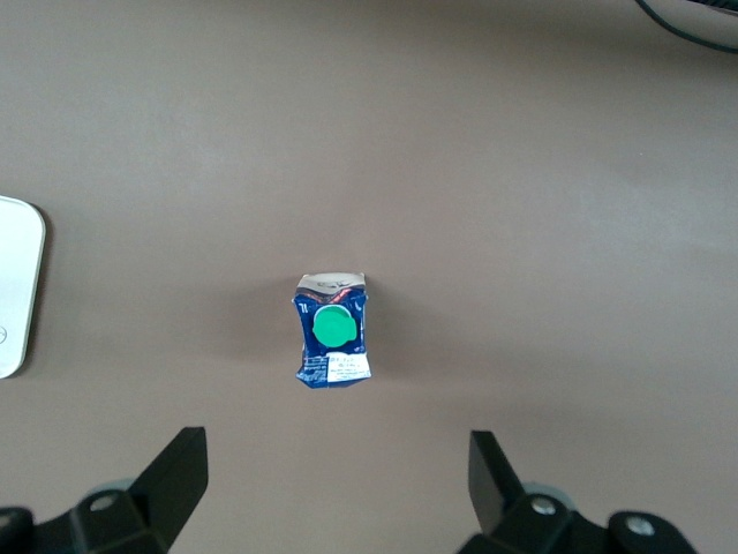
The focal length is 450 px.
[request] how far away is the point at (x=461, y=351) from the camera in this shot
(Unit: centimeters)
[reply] Maybe 56.8 cm.
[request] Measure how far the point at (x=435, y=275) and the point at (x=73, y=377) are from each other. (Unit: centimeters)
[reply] They're about 46.9 cm apart.
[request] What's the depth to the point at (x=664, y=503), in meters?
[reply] The depth is 0.600 m.
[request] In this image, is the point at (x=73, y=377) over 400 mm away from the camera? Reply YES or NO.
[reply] YES
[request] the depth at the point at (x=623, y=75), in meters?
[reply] Close to 0.543 m.
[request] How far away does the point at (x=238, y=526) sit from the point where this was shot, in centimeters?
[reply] Approximately 57.9 cm.
